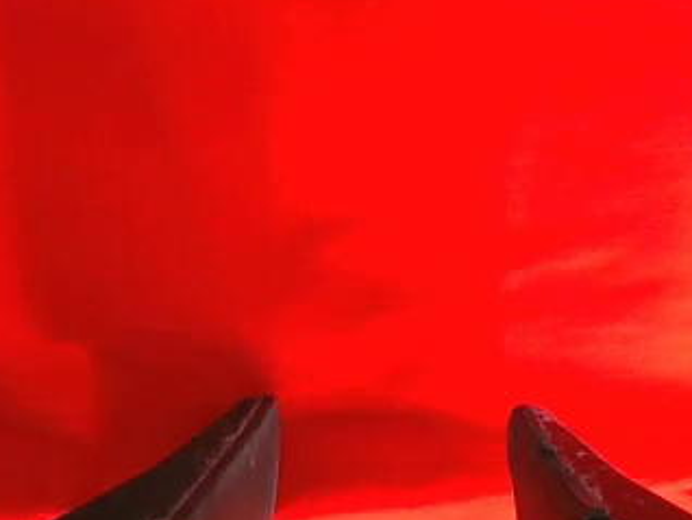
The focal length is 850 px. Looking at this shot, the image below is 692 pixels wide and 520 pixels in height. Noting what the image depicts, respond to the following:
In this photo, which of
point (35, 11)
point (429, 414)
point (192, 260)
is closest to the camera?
point (35, 11)

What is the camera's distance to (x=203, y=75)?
0.411 feet

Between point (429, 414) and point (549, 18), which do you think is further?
point (429, 414)

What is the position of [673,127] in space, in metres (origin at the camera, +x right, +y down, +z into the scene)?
(0.057, -0.023, 0.144)

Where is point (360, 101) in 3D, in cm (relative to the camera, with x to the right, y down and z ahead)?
(0.2, -2.4, 13.2)

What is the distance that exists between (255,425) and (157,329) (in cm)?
2.6

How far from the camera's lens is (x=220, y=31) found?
123 mm

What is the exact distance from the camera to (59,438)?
0.148m

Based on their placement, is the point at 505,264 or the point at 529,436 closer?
the point at 529,436

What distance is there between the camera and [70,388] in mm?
144

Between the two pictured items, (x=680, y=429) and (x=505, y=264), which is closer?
(x=505, y=264)

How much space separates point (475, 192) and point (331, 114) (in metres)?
0.028

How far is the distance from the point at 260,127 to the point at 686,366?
10.0 cm

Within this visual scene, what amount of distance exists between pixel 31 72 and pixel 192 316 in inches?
1.75

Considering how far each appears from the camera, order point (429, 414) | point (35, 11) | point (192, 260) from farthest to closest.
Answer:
point (429, 414) > point (192, 260) > point (35, 11)

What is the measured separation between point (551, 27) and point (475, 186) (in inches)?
1.09

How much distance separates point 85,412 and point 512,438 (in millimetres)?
74

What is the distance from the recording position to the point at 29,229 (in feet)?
0.426

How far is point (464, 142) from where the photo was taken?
138 millimetres

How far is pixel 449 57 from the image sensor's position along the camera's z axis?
131 millimetres

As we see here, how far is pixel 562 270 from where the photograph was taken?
153 millimetres

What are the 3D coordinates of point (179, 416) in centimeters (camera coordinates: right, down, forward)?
(-2.9, 2.8, 15.0)

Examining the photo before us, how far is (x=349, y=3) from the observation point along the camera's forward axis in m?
0.125
